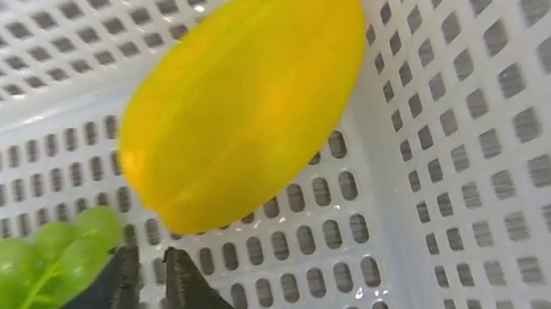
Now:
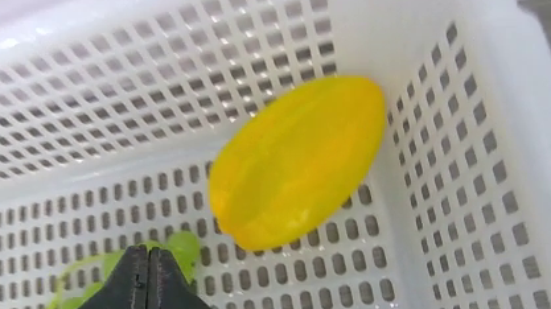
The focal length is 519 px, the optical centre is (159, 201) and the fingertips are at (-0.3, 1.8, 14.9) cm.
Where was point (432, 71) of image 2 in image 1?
out of view
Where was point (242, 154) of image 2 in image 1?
[162, 95]
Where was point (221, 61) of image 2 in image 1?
out of view
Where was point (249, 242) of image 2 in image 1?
[185, 216]
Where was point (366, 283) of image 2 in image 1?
[343, 264]
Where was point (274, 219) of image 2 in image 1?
[217, 184]
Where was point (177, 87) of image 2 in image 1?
[70, 5]
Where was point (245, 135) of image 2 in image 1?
[166, 68]
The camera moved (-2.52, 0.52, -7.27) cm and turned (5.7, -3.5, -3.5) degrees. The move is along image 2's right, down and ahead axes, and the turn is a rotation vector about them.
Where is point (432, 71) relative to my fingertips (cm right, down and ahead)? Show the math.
In image 1: out of view, so can't triangulate
Depth by eye ~ 21.1 cm
Right of the camera = (x - centre x) * depth / focal length = (432 - 159) * 21.1 / 519 = 11.1 cm
Down from the camera = (y - centre y) * depth / focal length = (71 - 201) * 21.1 / 519 = -5.3 cm
From the fingertips = (right, down, depth) - fingertips = (11.1, -5.3, 21.1) - (-0.3, 1.8, 14.9) = (11.4, -7.1, 6.2) cm
Between the fingers? no
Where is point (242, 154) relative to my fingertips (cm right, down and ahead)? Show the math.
In image 1: (162, 95)
Lens distortion: small
With the camera's turn undone = (162, 95) rotated by (-5.7, 3.5, 3.5) degrees = (198, 149)
Disparity in x = 198 - 242 = -44 px
Pixels from centre = 198 - 159 = 39 px
Depth = (focal length * move right - pixels from centre * move ahead) / disparity = (519 * (-2.52) - 39 * (-7.27)) / (-44) = (-1307.88 - (-283.53)) / (-44) = -1024.35 / (-44) = 23.3 cm
Right of the camera = (x - centre x) * depth / focal length = (242 - 159) * 23.3 / 519 = 3.7 cm
Down from the camera = (y - centre y) * depth / focal length = (154 - 201) * 23.3 / 519 = -2.1 cm
From the fingertips = (right, down, depth) - fingertips = (3.7, -2.1, 23.3) - (-0.3, 1.8, 14.9) = (4.0, -3.9, 8.4) cm
Between the fingers? no
